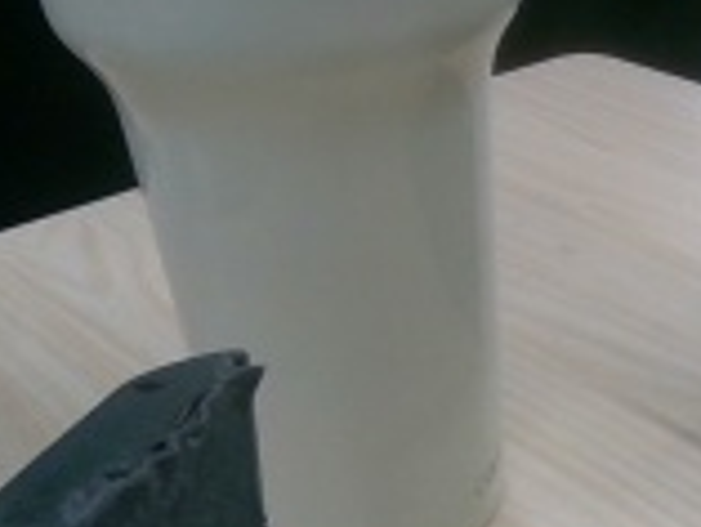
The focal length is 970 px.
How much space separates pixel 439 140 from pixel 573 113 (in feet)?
1.154

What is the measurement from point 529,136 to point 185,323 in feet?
1.035

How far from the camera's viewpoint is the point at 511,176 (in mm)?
469

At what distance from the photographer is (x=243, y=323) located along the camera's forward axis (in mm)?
218

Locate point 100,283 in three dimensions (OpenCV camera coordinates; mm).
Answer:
(-96, 9, 414)

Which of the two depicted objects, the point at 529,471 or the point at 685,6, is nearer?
the point at 529,471

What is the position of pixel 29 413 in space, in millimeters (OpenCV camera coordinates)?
(-103, 50, 344)

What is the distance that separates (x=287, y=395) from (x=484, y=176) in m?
0.066

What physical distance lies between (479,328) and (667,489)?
0.283 feet

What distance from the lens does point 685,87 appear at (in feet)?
1.828

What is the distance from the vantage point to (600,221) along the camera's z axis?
0.421m

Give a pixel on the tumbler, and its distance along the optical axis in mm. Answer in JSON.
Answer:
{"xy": [296, 136], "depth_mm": 190}

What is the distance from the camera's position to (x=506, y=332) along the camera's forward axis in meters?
0.352

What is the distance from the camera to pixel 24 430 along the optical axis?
336mm

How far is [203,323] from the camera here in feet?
0.747

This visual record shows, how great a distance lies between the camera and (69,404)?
0.346 meters

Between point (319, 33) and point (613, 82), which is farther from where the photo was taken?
point (613, 82)
